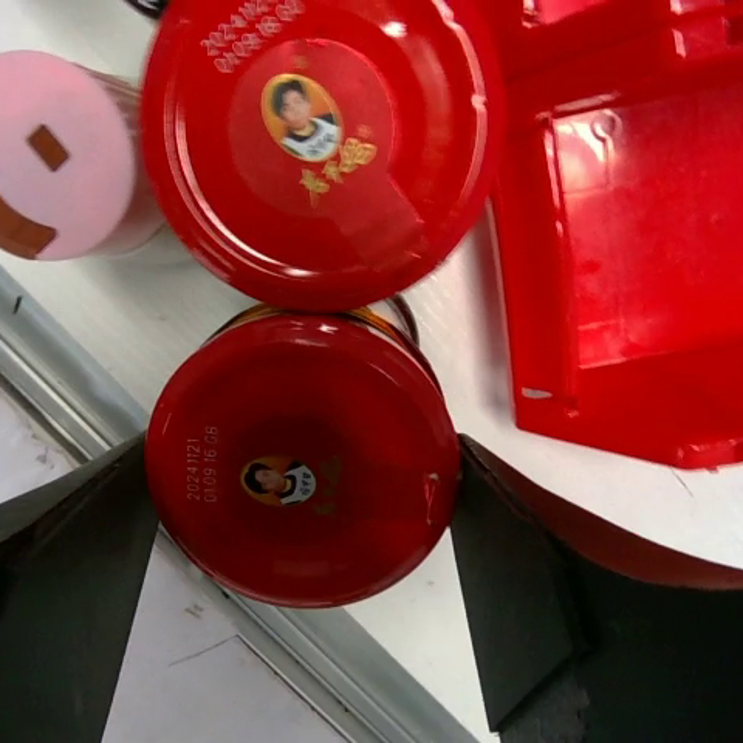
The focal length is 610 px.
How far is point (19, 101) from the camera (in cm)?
13.5
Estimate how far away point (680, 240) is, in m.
0.232
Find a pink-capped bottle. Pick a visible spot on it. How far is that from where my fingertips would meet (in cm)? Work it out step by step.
Where the fingertips would meet: at (304, 448), depth ≈ 14.9 cm
Pink-capped bottle: at (44, 155), depth ≈ 13.8 cm
Ahead = object depth - fingertip depth = 13.8 - 14.9 = -1.1 cm
Right of the fingertips ≈ -5.9 cm
Down from the fingertips ≈ -6.8 cm
Straight-line distance = √(ahead² + right² + down²) = √((-1.1)² + (-5.9)² + (-6.8)²) = 9.1 cm
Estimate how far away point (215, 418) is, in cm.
12.3
